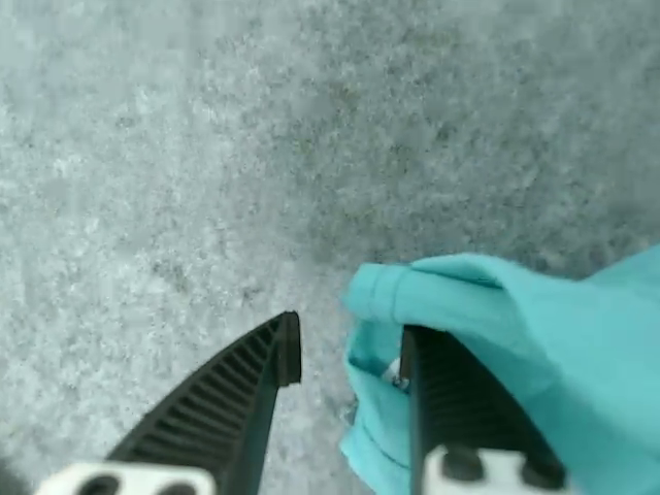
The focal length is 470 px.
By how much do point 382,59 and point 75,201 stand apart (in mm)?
109

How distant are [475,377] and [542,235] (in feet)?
0.24

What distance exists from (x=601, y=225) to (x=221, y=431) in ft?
0.44

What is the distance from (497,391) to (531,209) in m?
0.08

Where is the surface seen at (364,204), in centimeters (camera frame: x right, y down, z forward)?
(1.4, -1.3, 15.3)

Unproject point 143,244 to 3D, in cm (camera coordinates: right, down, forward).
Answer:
(-5.9, 0.0, 15.7)

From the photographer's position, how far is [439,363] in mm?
107

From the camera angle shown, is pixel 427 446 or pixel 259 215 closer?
pixel 427 446

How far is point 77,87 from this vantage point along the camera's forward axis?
15.0 centimetres

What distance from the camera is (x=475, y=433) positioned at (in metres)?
0.08

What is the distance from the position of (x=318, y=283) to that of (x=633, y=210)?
10.4 cm

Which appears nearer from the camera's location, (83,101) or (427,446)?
(427,446)

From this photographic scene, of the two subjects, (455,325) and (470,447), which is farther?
(455,325)

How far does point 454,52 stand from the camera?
5.65 inches

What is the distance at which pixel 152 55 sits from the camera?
147 millimetres

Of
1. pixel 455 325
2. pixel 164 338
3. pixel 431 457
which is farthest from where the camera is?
pixel 164 338

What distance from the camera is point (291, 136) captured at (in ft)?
0.49

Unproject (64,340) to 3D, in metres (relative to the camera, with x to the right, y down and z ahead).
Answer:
(-0.089, 0.033, 0.164)

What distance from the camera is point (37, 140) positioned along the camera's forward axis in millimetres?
153

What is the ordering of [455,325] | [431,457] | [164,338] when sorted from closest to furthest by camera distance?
[431,457] < [455,325] < [164,338]

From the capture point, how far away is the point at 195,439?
3.33 inches

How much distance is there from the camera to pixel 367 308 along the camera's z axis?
12.8 cm

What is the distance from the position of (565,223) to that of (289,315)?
9.5cm
